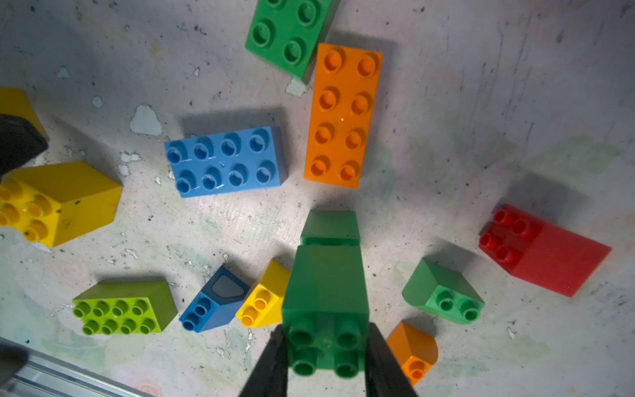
Input: Could you check which is nearer to the camera, the spot at pixel <88, 162> or the spot at pixel <320, 109>?
Output: The spot at pixel <320, 109>.
Input: If I'm looking through this camera, how far away is the spot at pixel <212, 256>?
Output: Roughly 6.8 inches.
Input: Could you check which is nearer to the camera, the spot at pixel <223, 143> or the spot at pixel <141, 197>?
Output: The spot at pixel <223, 143>.
Input: I want to know how far the spot at pixel <515, 90> is from the camera.
Output: Roughly 4.9 inches.
Input: depth of the spot at pixel <557, 168>
Output: Roughly 5.3 inches.
Input: The spot at pixel <223, 143> and the spot at pixel <141, 197>: distance?
Output: Roughly 3.5 inches.
